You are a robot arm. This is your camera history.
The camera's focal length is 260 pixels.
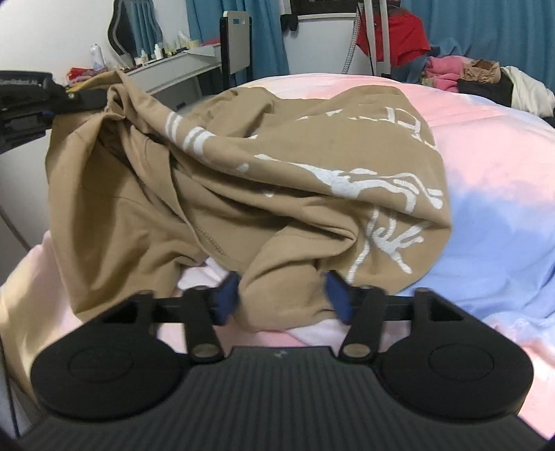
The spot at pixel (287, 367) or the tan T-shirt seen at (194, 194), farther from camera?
The tan T-shirt seen at (194, 194) is further.

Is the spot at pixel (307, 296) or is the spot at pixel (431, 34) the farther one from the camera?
I'd go with the spot at pixel (431, 34).

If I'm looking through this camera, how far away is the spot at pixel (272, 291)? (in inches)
Looks like 5.0 in.

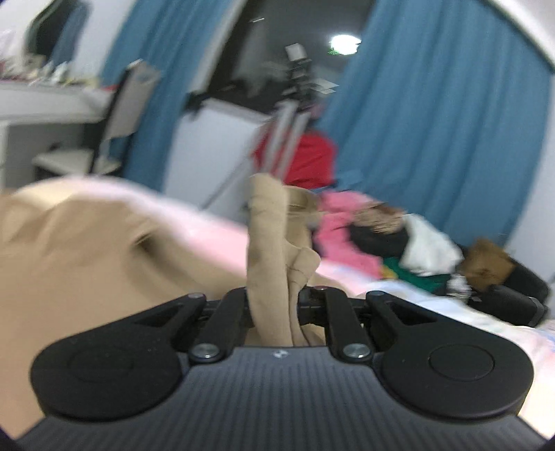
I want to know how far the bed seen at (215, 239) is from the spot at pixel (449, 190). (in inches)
Roughly 60.0 in in a straight line.

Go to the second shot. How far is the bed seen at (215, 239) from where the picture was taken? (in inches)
I'd say 12.5 in.

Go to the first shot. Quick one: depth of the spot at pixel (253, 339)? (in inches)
Maybe 5.2 in.

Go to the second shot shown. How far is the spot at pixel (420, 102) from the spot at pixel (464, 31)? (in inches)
Close to 27.0 in.

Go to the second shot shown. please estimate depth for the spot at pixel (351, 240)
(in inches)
Its depth is about 41.1 in.

